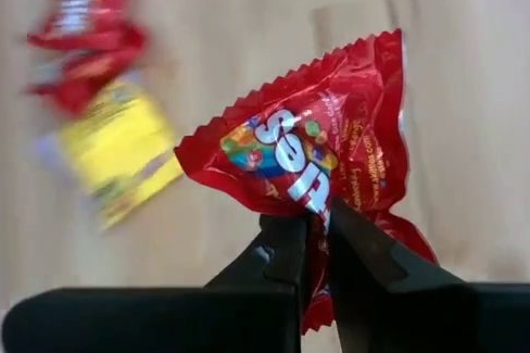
**Question:** Suppose a haze effect is added that grows stronger toward the bottom of the picture; which of the red candy packet at (74, 76) or the yellow packet at (115, 145) looks hazier?
**Answer:** The yellow packet.

**Question:** Sliding a ruler held flat across the picture from its bottom edge upward, which of the yellow packet at (115, 145) or the red candy packet at (74, 76) does the ruler reach first?
**Answer:** The yellow packet.

